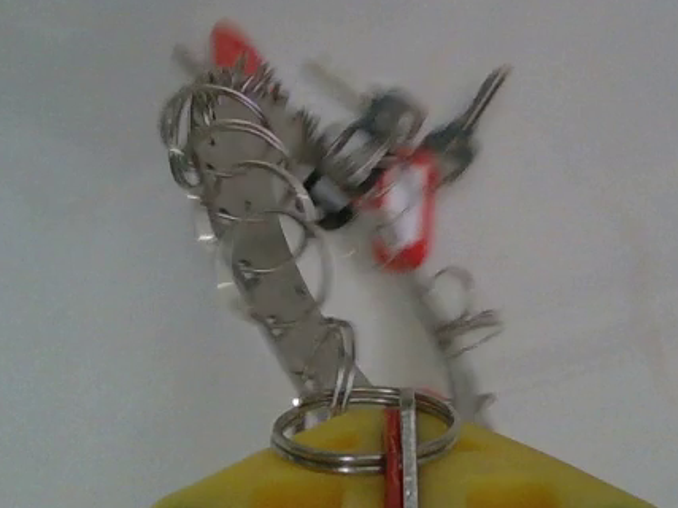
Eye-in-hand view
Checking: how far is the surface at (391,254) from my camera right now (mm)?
243 millimetres

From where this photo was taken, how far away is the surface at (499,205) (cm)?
25.5 centimetres

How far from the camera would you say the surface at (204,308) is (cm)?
22.7 centimetres

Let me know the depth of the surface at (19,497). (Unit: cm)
20.9 centimetres

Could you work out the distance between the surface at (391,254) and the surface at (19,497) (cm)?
14.7 centimetres

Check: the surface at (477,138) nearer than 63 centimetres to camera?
yes

